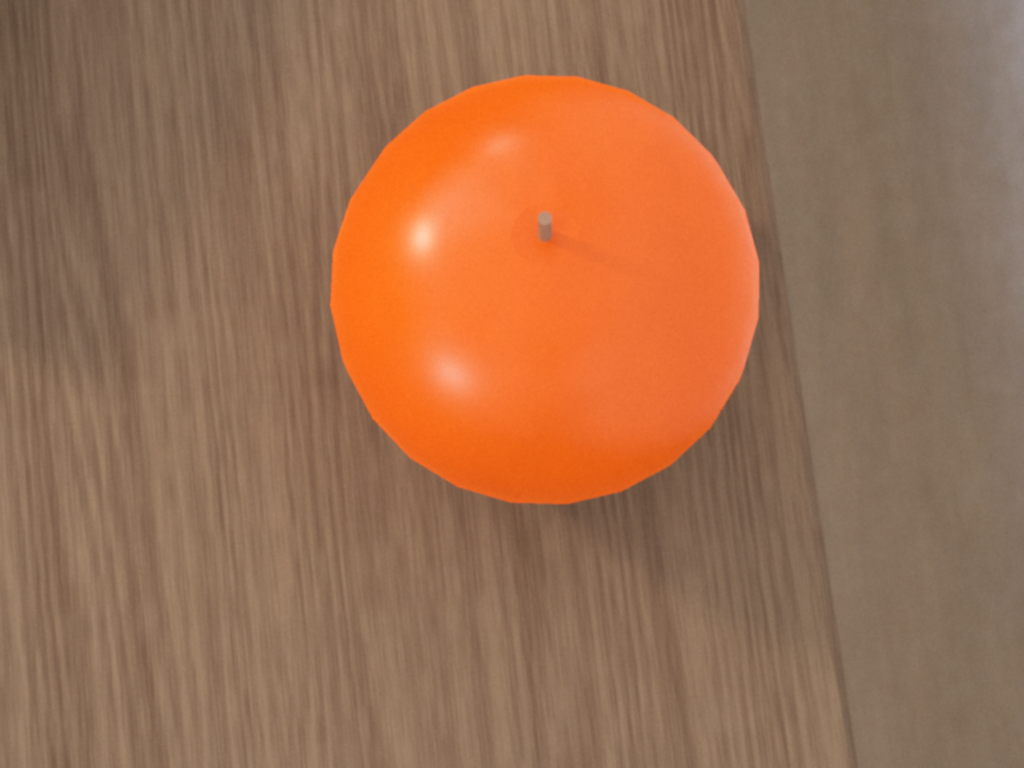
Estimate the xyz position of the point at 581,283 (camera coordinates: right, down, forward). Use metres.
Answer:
(0.012, -0.018, 0.391)

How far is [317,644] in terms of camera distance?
0.45 metres

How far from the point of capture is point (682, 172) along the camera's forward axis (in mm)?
405

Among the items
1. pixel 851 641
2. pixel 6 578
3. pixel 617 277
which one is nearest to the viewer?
pixel 617 277

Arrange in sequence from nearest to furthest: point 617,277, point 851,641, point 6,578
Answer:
point 617,277
point 6,578
point 851,641

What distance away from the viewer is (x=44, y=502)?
0.46 meters

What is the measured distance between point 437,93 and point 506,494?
10.5 centimetres

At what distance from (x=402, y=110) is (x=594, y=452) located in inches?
4.37

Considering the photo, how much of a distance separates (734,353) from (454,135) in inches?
2.60

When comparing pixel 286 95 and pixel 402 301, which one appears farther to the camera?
pixel 286 95

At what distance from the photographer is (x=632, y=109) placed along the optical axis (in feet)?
1.35

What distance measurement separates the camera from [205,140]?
0.48 metres

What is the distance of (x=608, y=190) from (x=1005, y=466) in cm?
26.4

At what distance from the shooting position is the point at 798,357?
100.7 cm

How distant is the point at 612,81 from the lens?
1.572 feet

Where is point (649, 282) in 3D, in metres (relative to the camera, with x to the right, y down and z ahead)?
(0.025, -0.018, 0.394)

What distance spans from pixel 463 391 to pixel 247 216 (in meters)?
0.10

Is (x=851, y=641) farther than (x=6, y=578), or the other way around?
(x=851, y=641)

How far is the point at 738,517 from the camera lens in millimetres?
458

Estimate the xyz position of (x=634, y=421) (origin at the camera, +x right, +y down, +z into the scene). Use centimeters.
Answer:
(2.2, 0.7, 40.1)

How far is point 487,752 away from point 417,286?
0.11 metres

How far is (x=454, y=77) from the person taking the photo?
1.575ft
